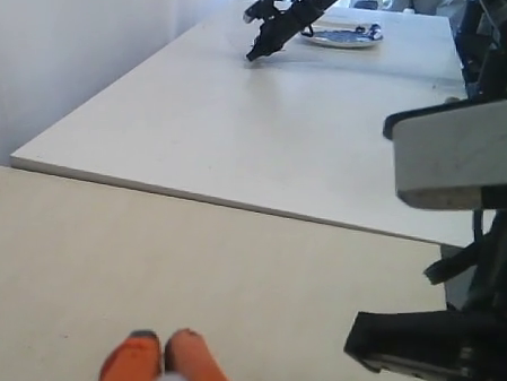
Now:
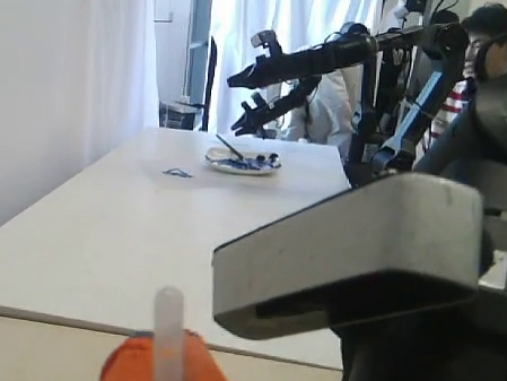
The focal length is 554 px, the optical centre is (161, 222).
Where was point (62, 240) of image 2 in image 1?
[150, 113]
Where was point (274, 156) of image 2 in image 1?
[376, 28]
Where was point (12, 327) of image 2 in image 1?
[107, 192]
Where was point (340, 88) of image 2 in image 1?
out of view
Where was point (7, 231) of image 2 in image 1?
[96, 103]
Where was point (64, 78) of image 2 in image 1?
out of view
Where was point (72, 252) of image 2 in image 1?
[161, 125]
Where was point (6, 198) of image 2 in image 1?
[93, 71]
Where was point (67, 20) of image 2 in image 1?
out of view
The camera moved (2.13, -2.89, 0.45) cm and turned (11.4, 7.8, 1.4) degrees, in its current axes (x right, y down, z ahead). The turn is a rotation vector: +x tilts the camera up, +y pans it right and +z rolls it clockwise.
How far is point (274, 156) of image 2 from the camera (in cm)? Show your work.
Same point in image 1: (376, 28)
Lens distortion: small
With the camera's turn undone = (376, 28) rotated by (-11.4, -7.8, -1.4) degrees = (282, 147)
Disparity in y = 147 − 156 = -9 px, too small to triangulate
Estimated depth ≈ 188.3 cm
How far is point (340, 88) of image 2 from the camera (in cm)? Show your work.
Same point in image 1: out of view, so can't triangulate
Estimated depth ≈ 294.2 cm
